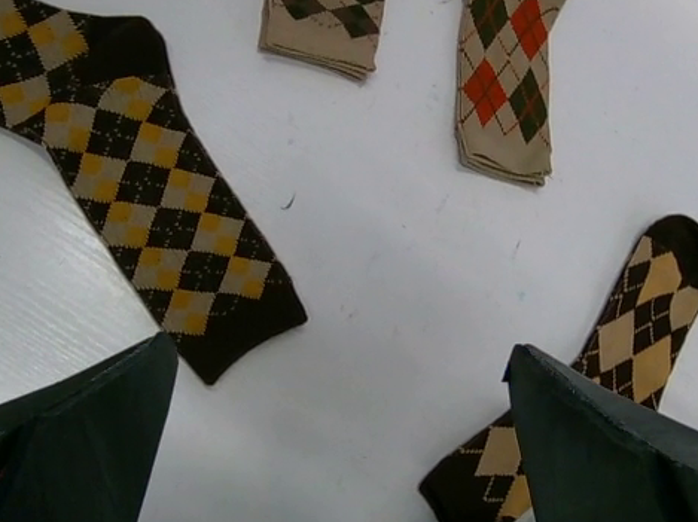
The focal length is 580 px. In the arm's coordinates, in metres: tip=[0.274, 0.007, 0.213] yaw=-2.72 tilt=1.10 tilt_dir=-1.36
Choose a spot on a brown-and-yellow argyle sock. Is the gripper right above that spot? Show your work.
Brown-and-yellow argyle sock: at (79, 84)
Going straight down, the gripper lands at: (224, 370)
Offset right in the picture ≈ -0.088 m
Offset up in the picture ≈ 0.153 m
Picture right, in the arm's axes = (cos(yaw), sin(yaw)) = (cos(-2.72), sin(-2.72)) = (-0.912, -0.409)
Picture up, in the arm's axes = (-sin(yaw), cos(yaw)) = (0.409, -0.912)
Move = offset right × picture right + offset up × picture up = -0.088 × (-0.912, -0.409) + 0.153 × (0.409, -0.912) = (0.143, -0.104) m
Target = tip + move = (0.274, 0.007) + (0.143, -0.104) = (0.417, -0.097) m
Length of the move = √(0.143² + (-0.104)²) = 0.177 m
Lined up (within 0.02 m)? 0.177 ≥ 0.02, so no
